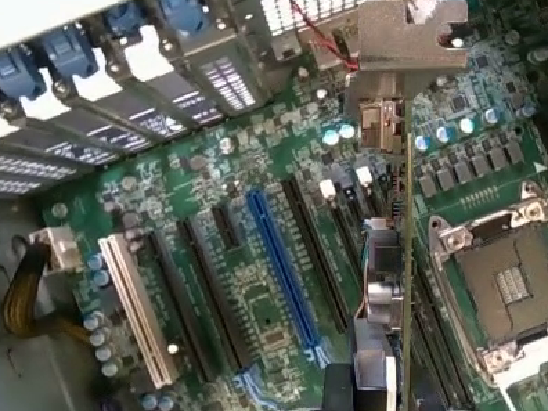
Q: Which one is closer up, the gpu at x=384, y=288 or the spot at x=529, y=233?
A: gpu at x=384, y=288
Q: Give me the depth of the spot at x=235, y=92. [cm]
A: 26.2
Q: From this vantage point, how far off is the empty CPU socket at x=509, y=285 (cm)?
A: 28.8
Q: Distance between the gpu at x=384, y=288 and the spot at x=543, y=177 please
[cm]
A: 18.7
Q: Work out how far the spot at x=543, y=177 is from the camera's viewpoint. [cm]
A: 28.9
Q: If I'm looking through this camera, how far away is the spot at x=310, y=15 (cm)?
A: 25.8
